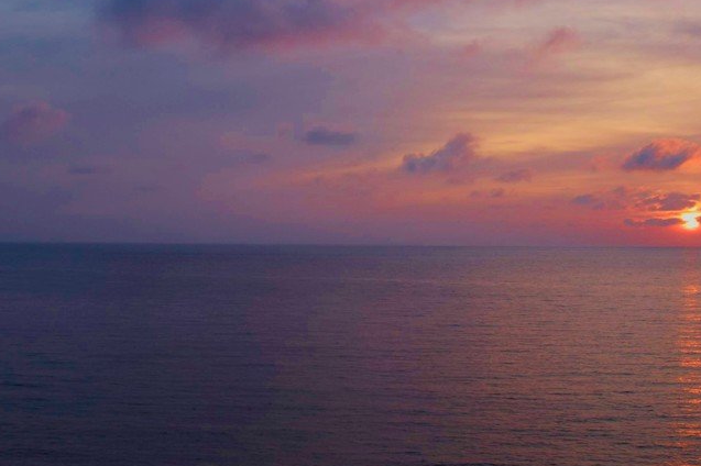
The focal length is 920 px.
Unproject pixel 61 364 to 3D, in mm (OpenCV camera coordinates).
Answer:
(-19386, 8791, 61467)

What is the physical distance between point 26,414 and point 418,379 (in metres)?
23.6

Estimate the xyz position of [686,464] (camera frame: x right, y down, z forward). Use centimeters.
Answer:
(1314, 906, 3725)

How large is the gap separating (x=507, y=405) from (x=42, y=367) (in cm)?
3014

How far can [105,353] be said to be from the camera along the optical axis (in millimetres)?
67910

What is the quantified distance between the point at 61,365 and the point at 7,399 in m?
13.0

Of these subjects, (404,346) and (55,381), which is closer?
(55,381)

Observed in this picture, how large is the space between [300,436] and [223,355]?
27.9 metres

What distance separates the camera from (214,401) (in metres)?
48.0

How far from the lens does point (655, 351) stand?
7496 centimetres

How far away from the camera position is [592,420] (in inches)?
1796

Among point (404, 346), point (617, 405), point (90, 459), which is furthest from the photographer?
point (404, 346)

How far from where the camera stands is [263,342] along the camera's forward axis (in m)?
76.1

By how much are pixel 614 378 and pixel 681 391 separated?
5.35 metres

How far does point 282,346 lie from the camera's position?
73.1 metres

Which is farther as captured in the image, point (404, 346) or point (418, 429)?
point (404, 346)

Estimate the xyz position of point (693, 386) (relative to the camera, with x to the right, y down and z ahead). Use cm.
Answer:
(2062, 920, 5687)

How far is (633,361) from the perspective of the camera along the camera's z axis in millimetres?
68429

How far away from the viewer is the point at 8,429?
1602 inches

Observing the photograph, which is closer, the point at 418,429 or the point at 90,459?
the point at 90,459

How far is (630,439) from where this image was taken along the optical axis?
41573mm

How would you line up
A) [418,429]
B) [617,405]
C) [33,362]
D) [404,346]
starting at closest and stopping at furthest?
[418,429] < [617,405] < [33,362] < [404,346]

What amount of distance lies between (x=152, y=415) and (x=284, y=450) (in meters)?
9.18
